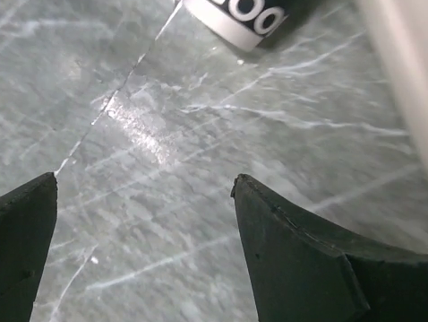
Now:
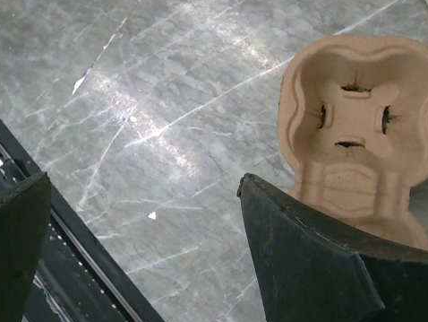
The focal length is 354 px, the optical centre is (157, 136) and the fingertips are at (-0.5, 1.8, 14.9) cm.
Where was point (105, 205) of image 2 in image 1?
out of view
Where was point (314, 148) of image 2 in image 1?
out of view
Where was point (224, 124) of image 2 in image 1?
[196, 283]
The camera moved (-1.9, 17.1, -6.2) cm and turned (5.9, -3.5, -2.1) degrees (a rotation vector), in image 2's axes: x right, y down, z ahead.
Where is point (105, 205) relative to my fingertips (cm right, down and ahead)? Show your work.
Same point in image 1: out of view, so can't triangulate
Depth ~ 40.4 cm
Right of the camera = (x - centre x) * depth / focal length = (105 - 157) * 40.4 / 354 = -5.9 cm
Down from the camera = (y - centre y) * depth / focal length = (205 - 136) * 40.4 / 354 = 7.9 cm
From the fingertips = (right, down, depth) - fingertips = (-5.9, 7.9, 40.4) - (-0.5, 1.8, 14.9) = (-5.4, 6.1, 25.5) cm
Between the fingers? no
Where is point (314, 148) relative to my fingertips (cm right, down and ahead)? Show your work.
Same point in image 1: out of view, so can't triangulate
Depth ~ 27.9 cm
Right of the camera = (x - centre x) * depth / focal length = (314 - 157) * 27.9 / 354 = 12.4 cm
Down from the camera = (y - centre y) * depth / focal length = (148 - 136) * 27.9 / 354 = 0.9 cm
From the fingertips = (right, down, depth) - fingertips = (12.4, 0.9, 27.9) - (-0.5, 1.8, 14.9) = (12.9, -0.9, 13.0) cm
Between the fingers? no
